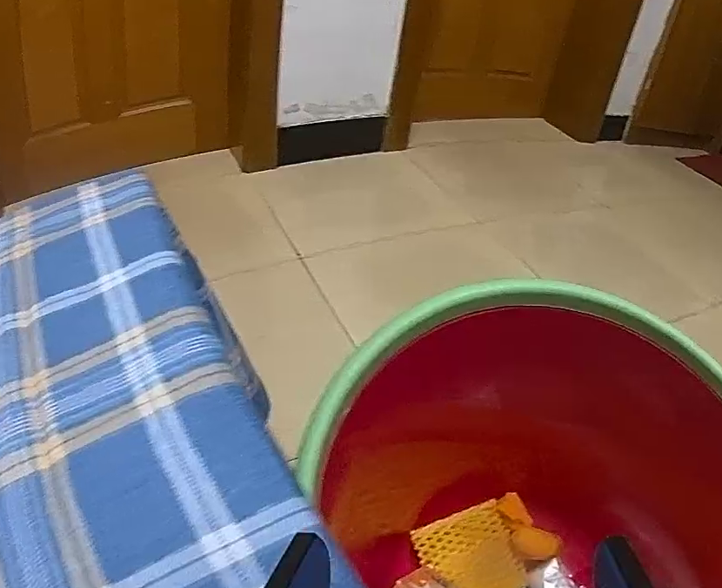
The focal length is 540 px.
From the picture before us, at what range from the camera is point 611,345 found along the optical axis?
274mm

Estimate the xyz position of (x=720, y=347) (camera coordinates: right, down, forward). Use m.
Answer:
(0.870, 0.096, 1.091)

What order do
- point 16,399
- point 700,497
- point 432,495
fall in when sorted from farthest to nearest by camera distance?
1. point 432,495
2. point 700,497
3. point 16,399

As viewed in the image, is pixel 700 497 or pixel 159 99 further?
pixel 159 99

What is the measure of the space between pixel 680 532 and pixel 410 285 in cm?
93.3

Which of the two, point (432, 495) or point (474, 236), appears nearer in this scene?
point (432, 495)

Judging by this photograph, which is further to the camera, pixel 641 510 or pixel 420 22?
pixel 420 22

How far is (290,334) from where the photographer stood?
40.79 inches

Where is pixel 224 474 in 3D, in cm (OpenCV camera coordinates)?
(-4.7, 5.8, 16.9)

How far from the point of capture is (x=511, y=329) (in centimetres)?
28.1

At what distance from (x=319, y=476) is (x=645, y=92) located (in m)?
2.361

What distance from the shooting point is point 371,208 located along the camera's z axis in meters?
1.424

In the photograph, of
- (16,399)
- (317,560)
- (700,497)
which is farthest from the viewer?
(700,497)

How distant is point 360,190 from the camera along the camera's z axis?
1.503 m

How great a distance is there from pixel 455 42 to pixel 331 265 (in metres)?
1.099

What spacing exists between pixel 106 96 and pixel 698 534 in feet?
5.587

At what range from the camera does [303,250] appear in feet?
4.138

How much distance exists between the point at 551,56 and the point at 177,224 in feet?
5.271

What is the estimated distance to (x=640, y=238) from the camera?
1.459 meters

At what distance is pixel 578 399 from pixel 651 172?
6.535 ft

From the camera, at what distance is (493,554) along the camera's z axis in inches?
14.22

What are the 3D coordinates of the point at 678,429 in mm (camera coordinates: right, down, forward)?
(182, 73, 262)

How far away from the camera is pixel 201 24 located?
1.408 m
